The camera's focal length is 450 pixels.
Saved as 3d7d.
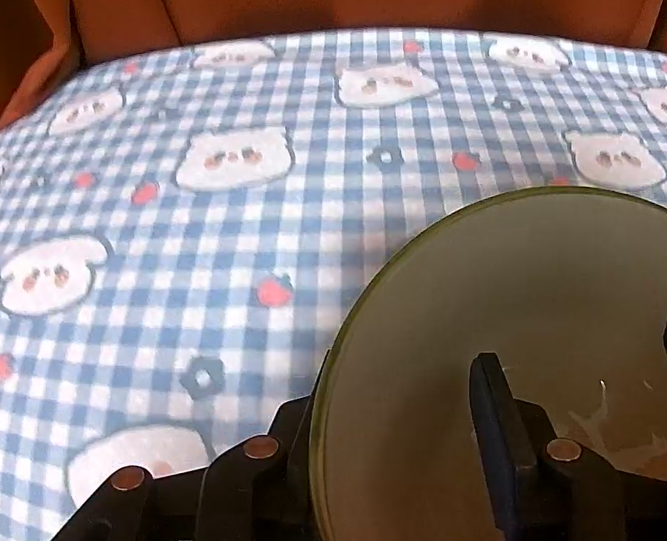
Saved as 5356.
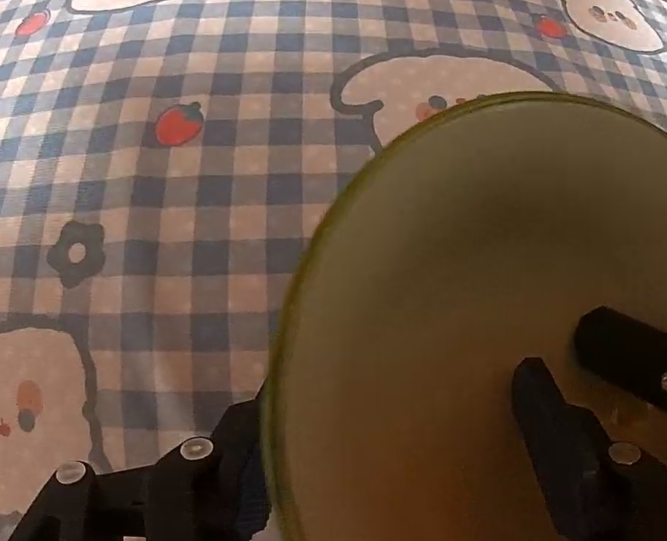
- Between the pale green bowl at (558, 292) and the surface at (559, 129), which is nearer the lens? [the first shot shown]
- The nearer one is the pale green bowl at (558, 292).
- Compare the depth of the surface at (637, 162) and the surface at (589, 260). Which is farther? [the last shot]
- The surface at (589, 260) is farther.
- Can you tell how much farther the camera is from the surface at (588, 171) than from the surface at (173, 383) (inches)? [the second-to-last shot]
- It's 3 in farther away.
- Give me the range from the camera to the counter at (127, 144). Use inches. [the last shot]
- Somewhere near 7 in.
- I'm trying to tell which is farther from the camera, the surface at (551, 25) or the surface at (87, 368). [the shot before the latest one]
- Looks like the surface at (551, 25).
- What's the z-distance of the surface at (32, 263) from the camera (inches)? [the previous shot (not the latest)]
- 12 in.
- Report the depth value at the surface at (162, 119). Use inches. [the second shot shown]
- About 7 in.
